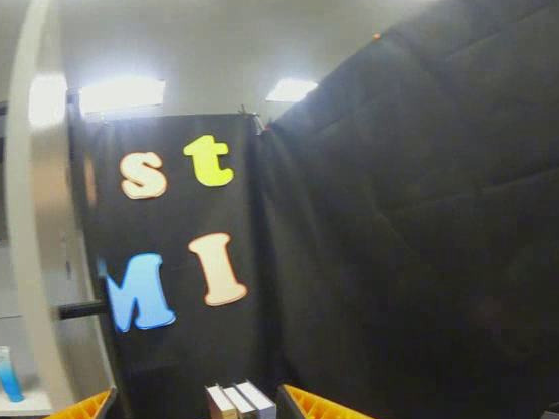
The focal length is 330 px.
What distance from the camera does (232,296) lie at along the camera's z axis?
4.192 ft

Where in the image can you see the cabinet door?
(44, 210)

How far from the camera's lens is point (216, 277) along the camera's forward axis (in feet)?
4.24

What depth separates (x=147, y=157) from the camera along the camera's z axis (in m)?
1.48

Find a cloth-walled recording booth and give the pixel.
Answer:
(456, 210)

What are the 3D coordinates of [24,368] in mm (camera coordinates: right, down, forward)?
(-601, 433, 529)

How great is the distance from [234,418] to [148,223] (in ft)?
3.36

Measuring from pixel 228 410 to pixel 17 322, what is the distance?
0.56 metres

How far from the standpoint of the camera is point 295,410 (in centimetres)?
11.0

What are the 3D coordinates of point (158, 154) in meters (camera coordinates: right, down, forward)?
(-0.573, -0.323, 1.514)

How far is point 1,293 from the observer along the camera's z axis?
55.7 centimetres

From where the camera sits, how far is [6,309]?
21.83 inches

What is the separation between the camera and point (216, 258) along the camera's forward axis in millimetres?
1337

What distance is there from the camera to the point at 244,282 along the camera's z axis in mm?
1326
